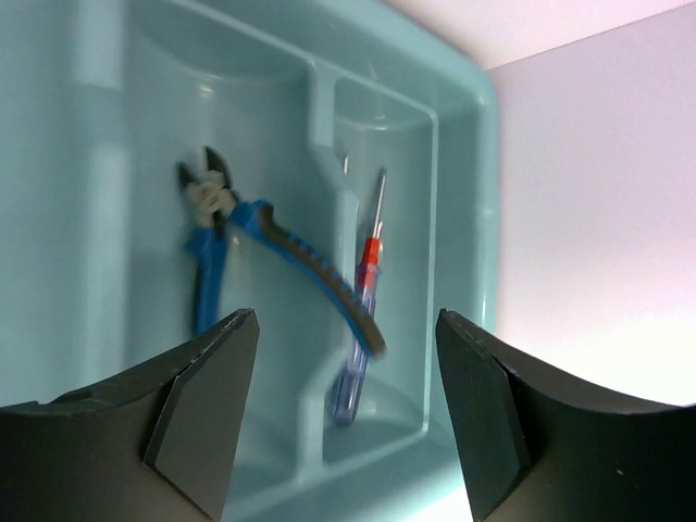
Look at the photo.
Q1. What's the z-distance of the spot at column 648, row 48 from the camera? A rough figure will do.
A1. 10 in

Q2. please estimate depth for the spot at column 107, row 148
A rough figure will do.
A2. 6 in

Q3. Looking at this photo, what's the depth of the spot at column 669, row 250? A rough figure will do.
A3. 10 in

